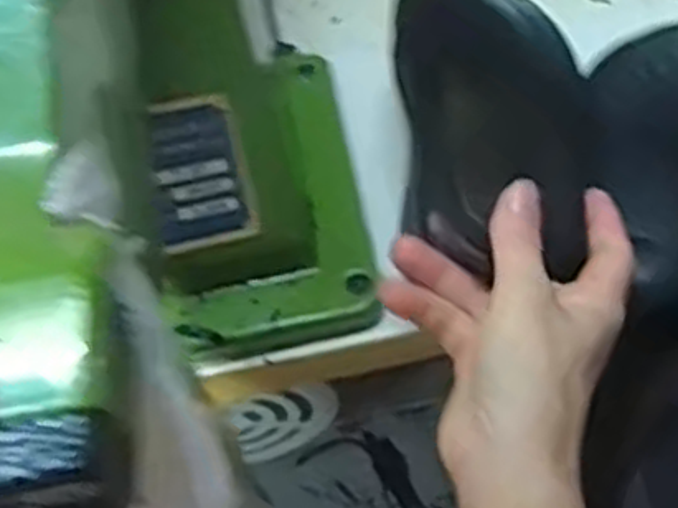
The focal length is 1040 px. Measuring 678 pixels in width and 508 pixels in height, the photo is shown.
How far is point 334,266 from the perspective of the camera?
552 mm

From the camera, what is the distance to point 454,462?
394 millimetres

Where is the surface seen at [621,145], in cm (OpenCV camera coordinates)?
(14.9, -5.8, 53.5)

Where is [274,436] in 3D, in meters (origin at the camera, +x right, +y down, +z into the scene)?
(-0.041, 0.122, 0.717)

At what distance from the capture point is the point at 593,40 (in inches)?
24.83

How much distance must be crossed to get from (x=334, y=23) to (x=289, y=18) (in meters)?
0.028

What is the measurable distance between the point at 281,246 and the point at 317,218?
0.037 meters

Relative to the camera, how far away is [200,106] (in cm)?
49.0

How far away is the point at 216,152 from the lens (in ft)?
1.657

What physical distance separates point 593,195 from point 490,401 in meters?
0.137

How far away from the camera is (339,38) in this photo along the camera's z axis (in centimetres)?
66.9

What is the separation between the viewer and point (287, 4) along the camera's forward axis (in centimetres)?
68.1

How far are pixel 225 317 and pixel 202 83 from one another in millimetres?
123

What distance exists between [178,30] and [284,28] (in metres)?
0.205

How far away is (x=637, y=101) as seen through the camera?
561 mm

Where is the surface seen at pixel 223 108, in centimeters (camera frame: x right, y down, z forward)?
(-5.2, -6.8, 49.4)

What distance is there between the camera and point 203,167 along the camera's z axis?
19.98 inches
